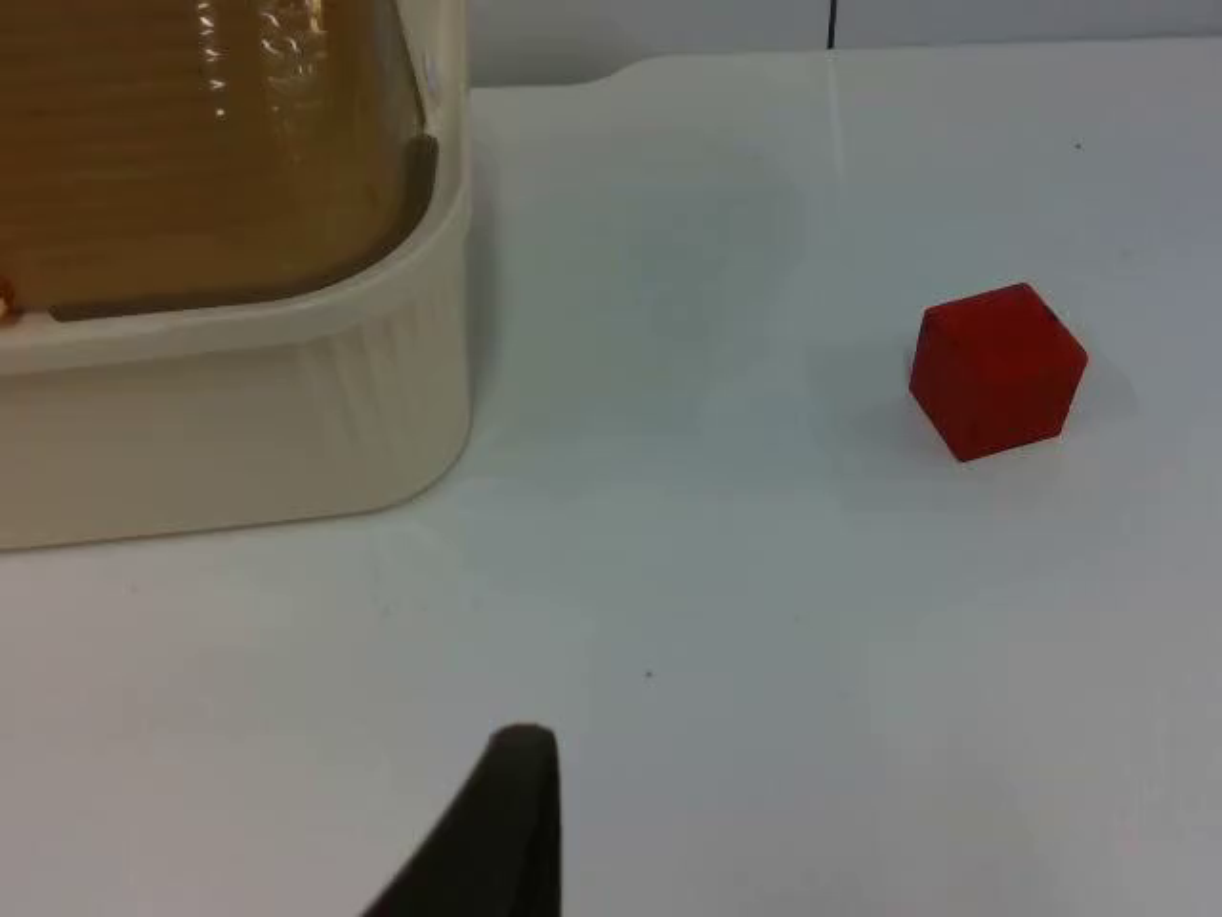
<question>What distance separates the red block from the camera? Answer in a sentence.</question>
<answer>From the viewpoint of this photo, the red block is 0.478 metres away.</answer>
<question>To pick up the red block, how wide is it across? Answer in a sentence.</question>
<answer>From the image, the width of the red block is estimated at 0.076 metres.</answer>
